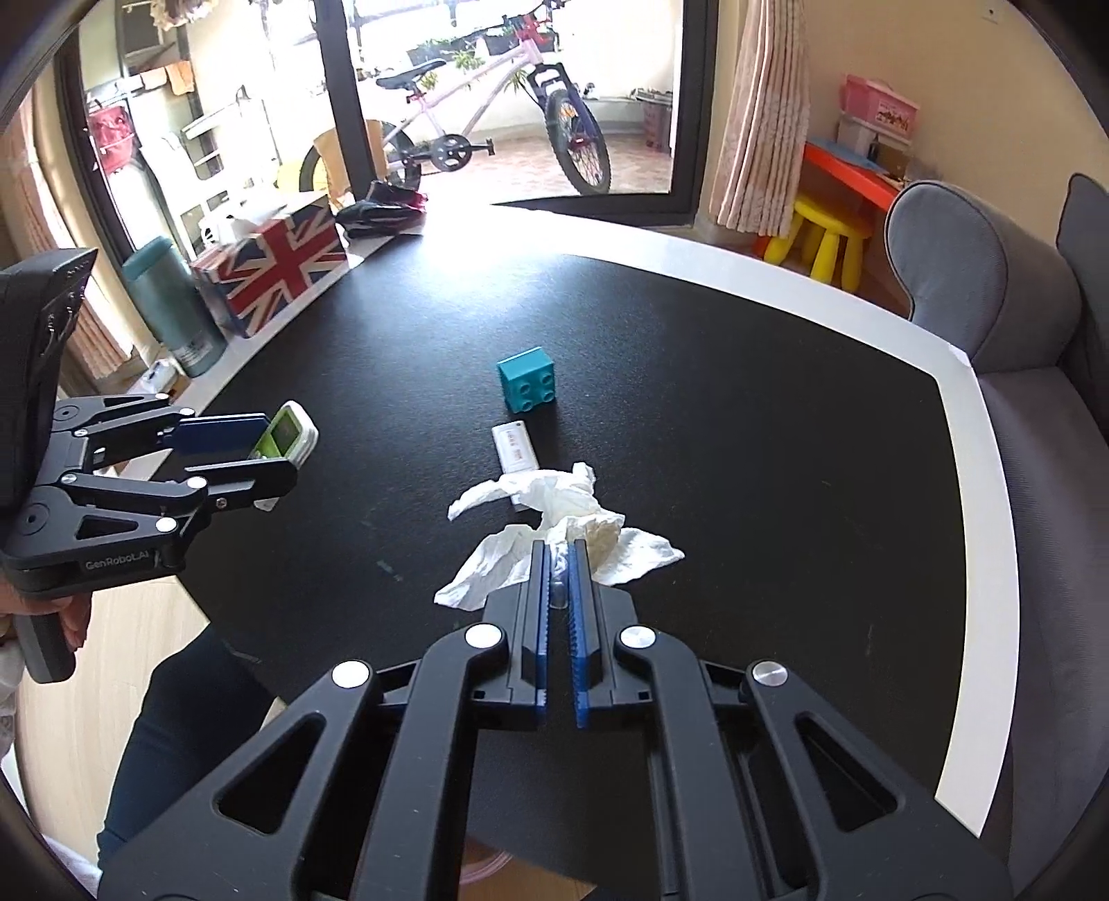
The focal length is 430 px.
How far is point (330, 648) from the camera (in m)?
0.19
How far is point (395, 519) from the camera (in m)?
0.24
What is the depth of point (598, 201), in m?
1.27
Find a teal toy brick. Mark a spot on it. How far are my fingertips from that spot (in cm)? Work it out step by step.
Where the fingertips would meet: at (557, 567), depth ≈ 12.9 cm
Teal toy brick: at (525, 373), depth ≈ 25.7 cm
Ahead = object depth - fingertip depth = 25.7 - 12.9 = 12.8 cm
Right of the fingertips ≈ -1.8 cm
Down from the fingertips ≈ -8.2 cm
Distance = sqrt(ahead^2 + right^2 + down^2) = sqrt(12.8^2 + (-1.8)^2 + (-8.2)^2) = 15.3 cm
